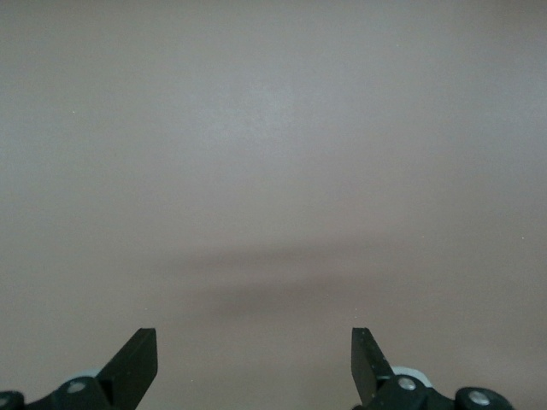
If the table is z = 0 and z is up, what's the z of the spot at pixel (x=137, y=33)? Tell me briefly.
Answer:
Its height is 0 mm.
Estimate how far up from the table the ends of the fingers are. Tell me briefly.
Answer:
The drop is 433 mm.
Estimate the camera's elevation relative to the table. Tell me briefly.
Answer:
It's 588 mm up.
